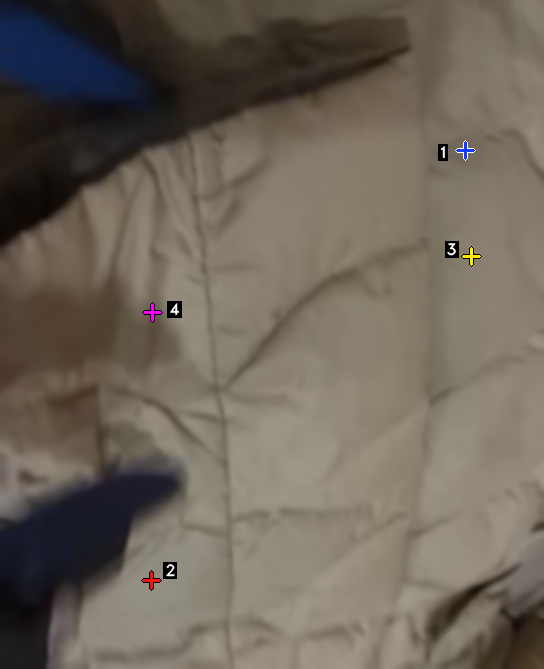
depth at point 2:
198 mm.
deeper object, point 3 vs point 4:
Point 3.
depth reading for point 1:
143 mm.
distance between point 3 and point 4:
96 mm.
